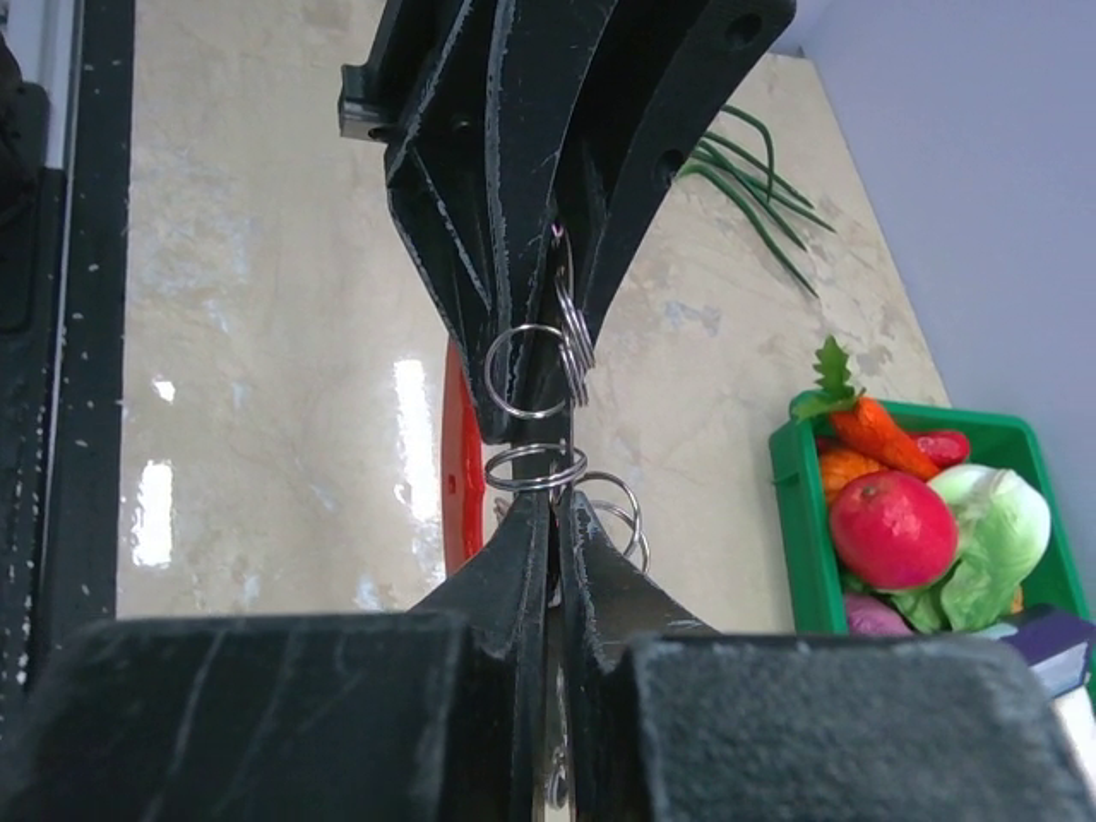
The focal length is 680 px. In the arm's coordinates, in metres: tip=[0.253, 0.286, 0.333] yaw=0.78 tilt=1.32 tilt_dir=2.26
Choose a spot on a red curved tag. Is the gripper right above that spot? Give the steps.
Red curved tag: pixel (459, 454)
Spot straight below the gripper: (405, 649)
Error right in the picture ~ -0.013 m (measured in the arm's xy plane; from this camera angle, the point appears right of the landing spot)
Error up in the picture ~ 0.032 m
Picture right, in the arm's axes = (cos(yaw), sin(yaw)) = (cos(0.78), sin(0.78)) = (0.711, 0.703)
Picture up, in the arm's axes = (-sin(yaw), cos(yaw)) = (-0.703, 0.711)
Move = error right * picture right + error up * picture up = -0.013 * (0.711, 0.703) + 0.032 * (-0.703, 0.711) = (-0.032, 0.014) m
Goal = tip + move = (0.253, 0.286) + (-0.032, 0.014) = (0.221, 0.300) m
Distance to move = sqrt((-0.032)**2 + 0.014**2) = 0.035 m
Lined up (within 0.02 m)? 0.035 >= 0.02, so no
